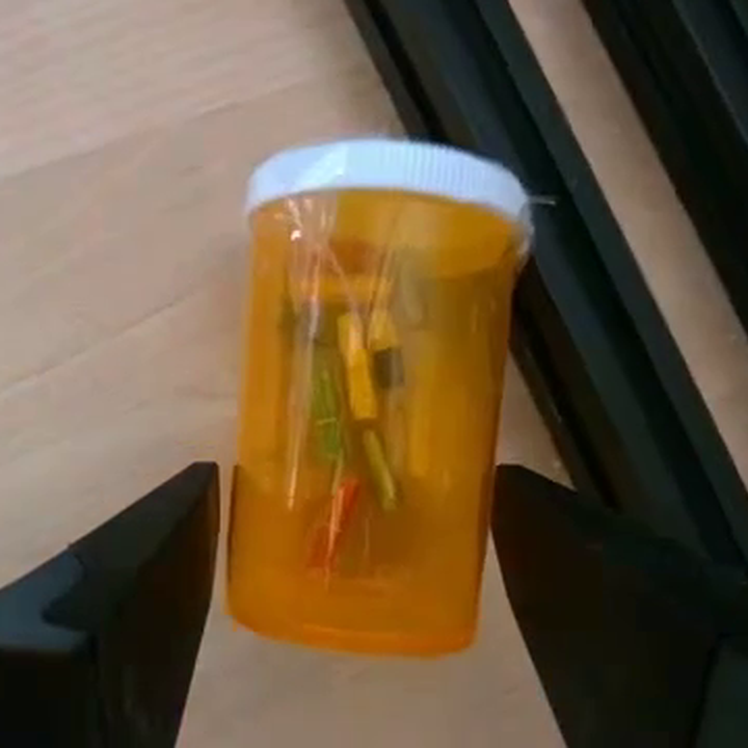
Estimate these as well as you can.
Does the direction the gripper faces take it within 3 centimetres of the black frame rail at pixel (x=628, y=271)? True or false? false
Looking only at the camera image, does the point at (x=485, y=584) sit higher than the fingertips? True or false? false
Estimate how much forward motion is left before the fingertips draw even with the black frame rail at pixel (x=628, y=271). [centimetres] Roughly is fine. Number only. 3
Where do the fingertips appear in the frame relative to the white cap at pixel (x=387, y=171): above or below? below
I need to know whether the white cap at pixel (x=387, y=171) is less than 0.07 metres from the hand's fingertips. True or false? true
